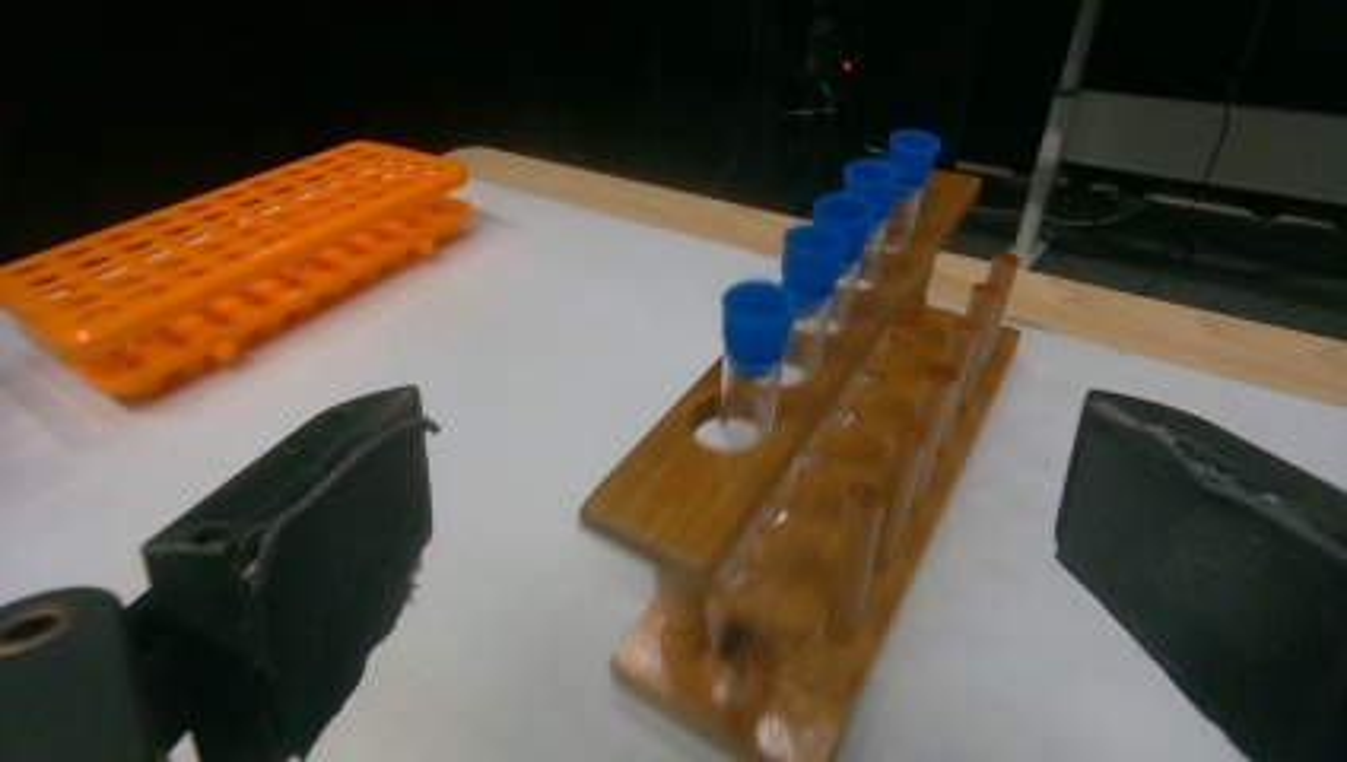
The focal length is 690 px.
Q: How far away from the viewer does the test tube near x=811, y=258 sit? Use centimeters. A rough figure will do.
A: Around 17 cm
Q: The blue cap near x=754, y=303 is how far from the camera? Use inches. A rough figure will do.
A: Around 6 in
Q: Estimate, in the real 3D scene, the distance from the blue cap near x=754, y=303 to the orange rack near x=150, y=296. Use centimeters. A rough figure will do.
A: Around 33 cm
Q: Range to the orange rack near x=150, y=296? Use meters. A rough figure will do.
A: Around 0.34 m
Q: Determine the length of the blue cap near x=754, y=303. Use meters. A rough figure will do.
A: Around 0.02 m
